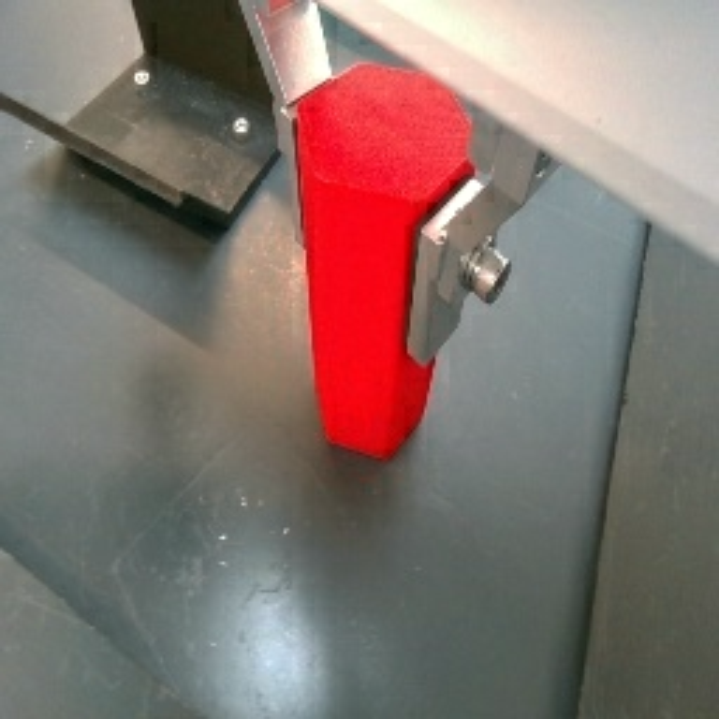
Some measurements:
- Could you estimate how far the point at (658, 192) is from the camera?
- 63 mm
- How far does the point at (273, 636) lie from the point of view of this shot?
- 157 mm
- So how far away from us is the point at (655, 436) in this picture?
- 174 mm
